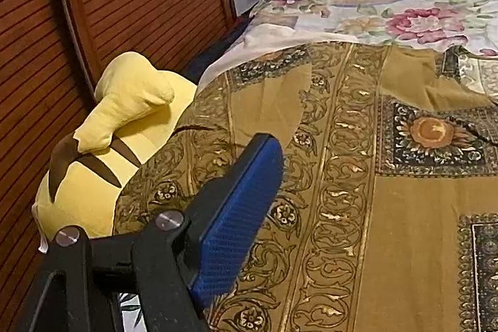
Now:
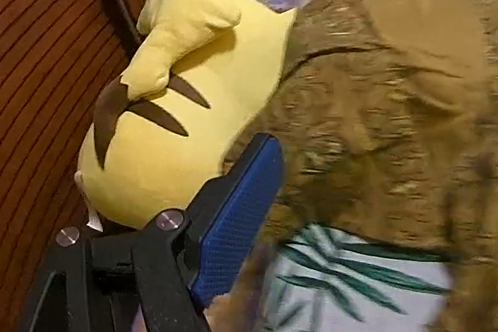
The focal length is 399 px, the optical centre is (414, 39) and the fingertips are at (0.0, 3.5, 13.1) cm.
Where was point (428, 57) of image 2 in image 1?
[246, 137]
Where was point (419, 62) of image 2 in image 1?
[238, 140]
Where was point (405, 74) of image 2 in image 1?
[226, 147]
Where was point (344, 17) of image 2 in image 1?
[214, 104]
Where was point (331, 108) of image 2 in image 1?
[178, 165]
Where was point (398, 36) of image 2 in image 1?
[236, 121]
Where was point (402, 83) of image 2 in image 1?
[223, 153]
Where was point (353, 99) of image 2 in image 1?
[192, 160]
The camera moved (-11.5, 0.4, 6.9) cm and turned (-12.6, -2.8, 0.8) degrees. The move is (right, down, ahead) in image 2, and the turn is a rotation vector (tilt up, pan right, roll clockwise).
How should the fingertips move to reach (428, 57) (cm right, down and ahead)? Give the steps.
Match in image 1: (246, 137)
Lens distortion: too large to triangulate
Depth by eye ≈ 21.3 cm
Right of the camera = (x - centre x) * depth / focal length = (428 - 414) * 21.3 / 399 = 0.7 cm
Down from the camera = (y - centre y) * depth / focal length = (57 - 39) * 21.3 / 399 = 1.0 cm
Offset = (right, down, depth) - fingertips = (0.7, 1.0, 21.3) - (0.0, 3.5, 13.1) = (0.7, -2.5, 8.2) cm
If I closed now, would that point be between the fingertips? no
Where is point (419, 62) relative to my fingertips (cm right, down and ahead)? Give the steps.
Match in image 1: (238, 140)
Lens distortion: too large to triangulate
Depth by eye ≈ 20.9 cm
Right of the camera = (x - centre x) * depth / focal length = (419 - 414) * 20.9 / 399 = 0.3 cm
Down from the camera = (y - centre y) * depth / focal length = (62 - 39) * 20.9 / 399 = 1.2 cm
Offset = (right, down, depth) - fingertips = (0.3, 1.2, 20.9) - (0.0, 3.5, 13.1) = (0.3, -2.3, 7.8) cm
If I closed now, would that point be between the fingertips? no
